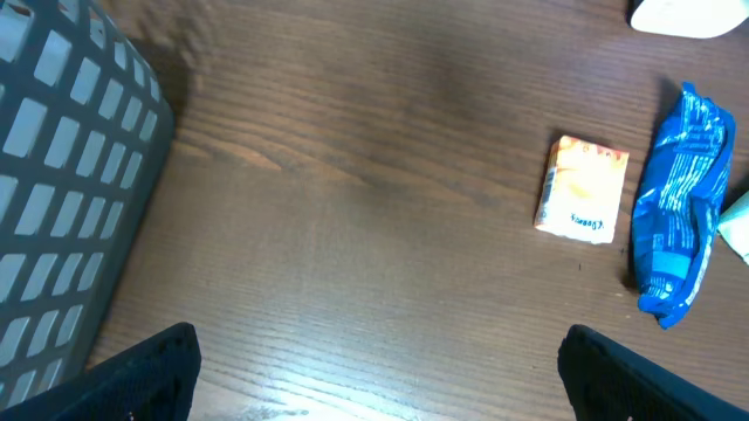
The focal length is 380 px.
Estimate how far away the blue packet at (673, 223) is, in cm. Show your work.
Real span ≈ 17.3 cm
Opposite edges: (653, 313), (703, 98)
Span in pixels = √((703 − 653)² + (313 − 98)²) = 221 px
Depth = focal length × real span ÷ span in pixels = 380 × 17.3 ÷ 221 = 29.7 cm
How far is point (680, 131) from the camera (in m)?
0.30
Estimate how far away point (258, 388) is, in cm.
29.9
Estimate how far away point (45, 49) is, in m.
0.17
